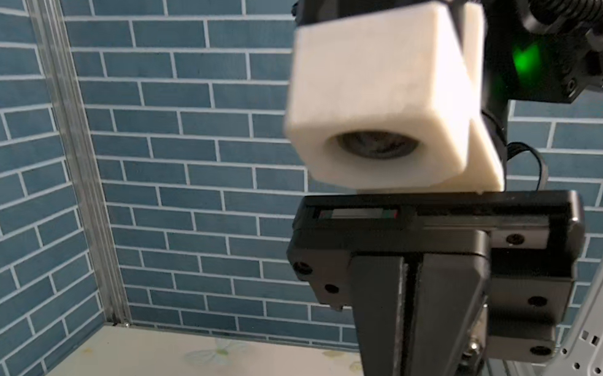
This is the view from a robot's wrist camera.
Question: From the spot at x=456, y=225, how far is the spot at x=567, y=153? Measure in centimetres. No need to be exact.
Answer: 61 cm

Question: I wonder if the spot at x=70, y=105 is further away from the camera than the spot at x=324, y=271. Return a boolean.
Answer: true

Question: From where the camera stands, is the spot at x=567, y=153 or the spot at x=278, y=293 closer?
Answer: the spot at x=567, y=153

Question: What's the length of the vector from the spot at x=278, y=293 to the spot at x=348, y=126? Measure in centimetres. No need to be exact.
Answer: 76 cm

